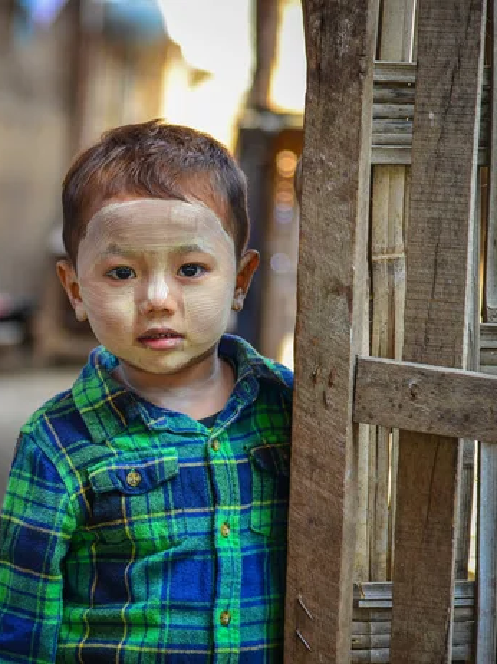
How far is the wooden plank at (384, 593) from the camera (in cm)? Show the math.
Opposite edges: (353, 595), (475, 593)
Actual span ≈ 8.7 cm
Apparent span = √((475 - 353)² + (595 - 593)²) = 122 px
Focal length ≈ 2140 px
Distance = focal length × actual span / apparent span = 2140 × 8.7 / 122 = 152.6 cm
